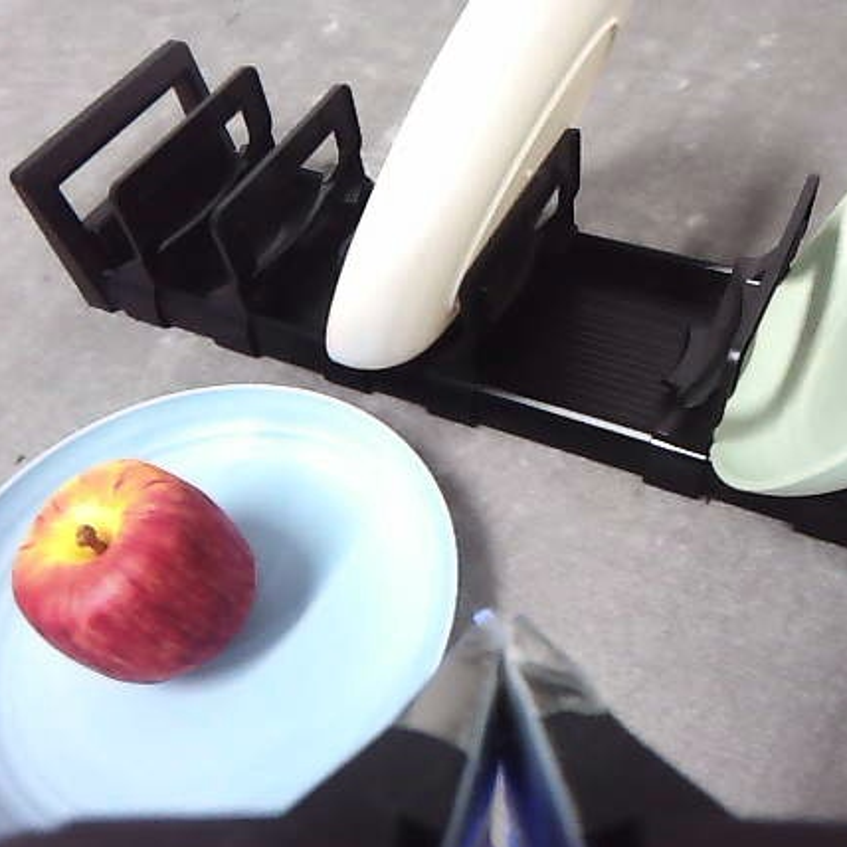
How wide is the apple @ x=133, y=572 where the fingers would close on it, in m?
0.074 meters
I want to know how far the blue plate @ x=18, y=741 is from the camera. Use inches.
12.3 inches
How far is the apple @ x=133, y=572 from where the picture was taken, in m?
0.277 meters
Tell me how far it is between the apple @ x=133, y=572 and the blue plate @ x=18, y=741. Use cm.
9.0 centimeters
